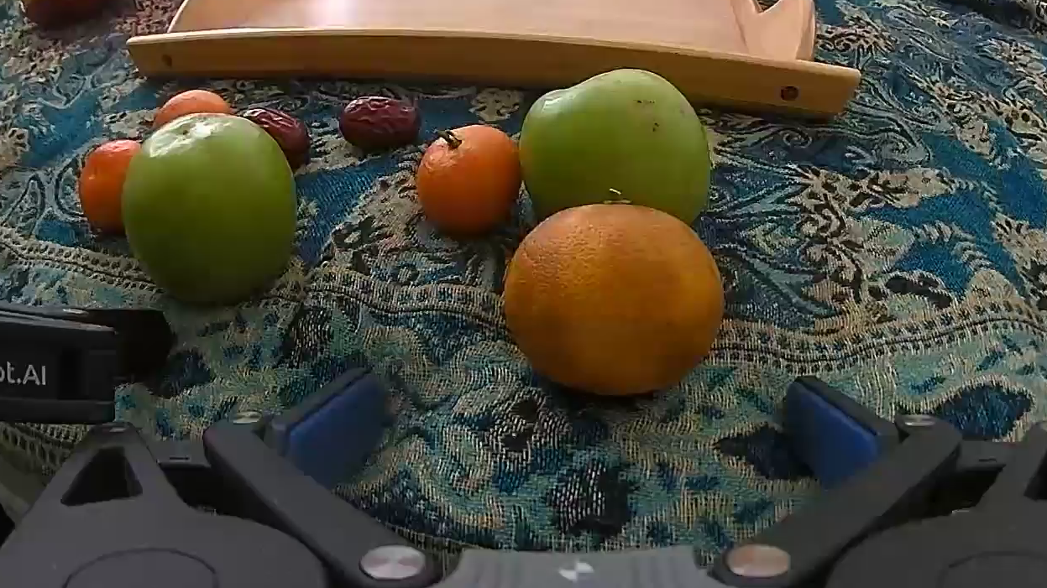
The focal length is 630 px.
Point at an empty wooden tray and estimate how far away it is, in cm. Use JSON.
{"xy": [501, 0], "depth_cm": 34.3}
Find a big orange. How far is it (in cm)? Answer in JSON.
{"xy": [613, 298], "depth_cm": 12.4}
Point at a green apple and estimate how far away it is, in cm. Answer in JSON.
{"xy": [615, 145], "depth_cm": 16.4}
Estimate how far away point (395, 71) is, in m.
0.266
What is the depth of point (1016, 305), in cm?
15.9
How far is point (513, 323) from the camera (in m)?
0.137
